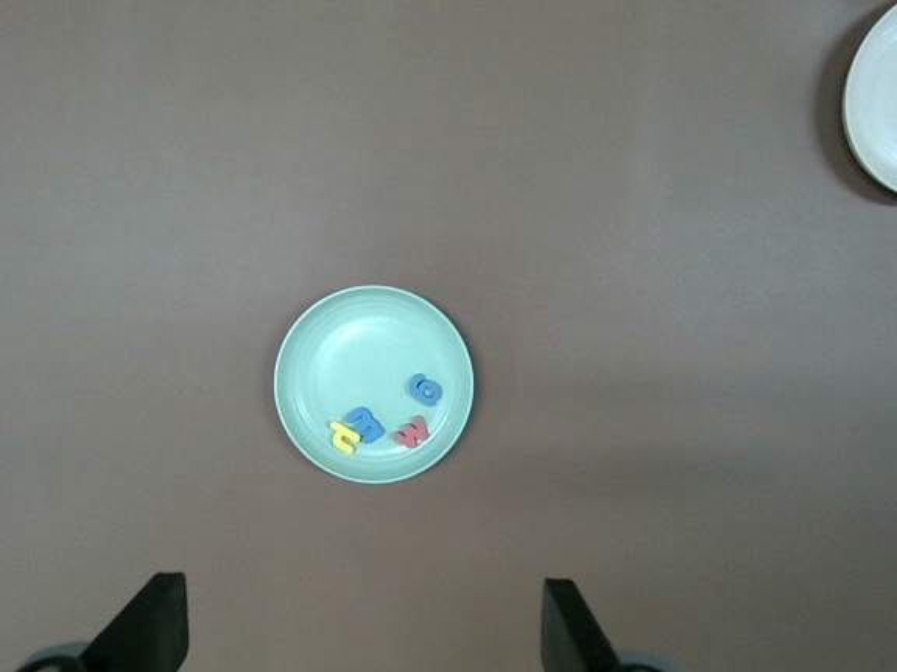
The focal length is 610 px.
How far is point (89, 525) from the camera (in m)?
0.647
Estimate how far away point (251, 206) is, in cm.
60.7
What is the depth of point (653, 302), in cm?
61.6
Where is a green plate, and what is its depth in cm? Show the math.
Location: (352, 343)
Endpoints: (276, 360), (471, 408)
Size in the image = √((471 - 276)² + (408 - 360)²) = 201 px
Actual size ≈ 20.0 cm
Depth = focal length · actual size / size in the image = 610 · 20.0 / 201 = 60.7 cm
